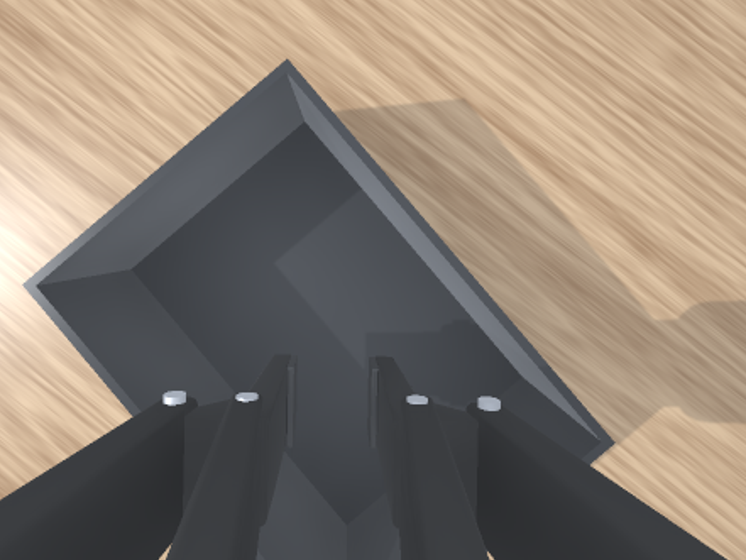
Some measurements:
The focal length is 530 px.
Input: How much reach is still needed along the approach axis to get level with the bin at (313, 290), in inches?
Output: 1.3 in
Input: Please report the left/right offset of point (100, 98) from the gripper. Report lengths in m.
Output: 0.086 m to the left
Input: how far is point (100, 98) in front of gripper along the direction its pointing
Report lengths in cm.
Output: 3.7 cm
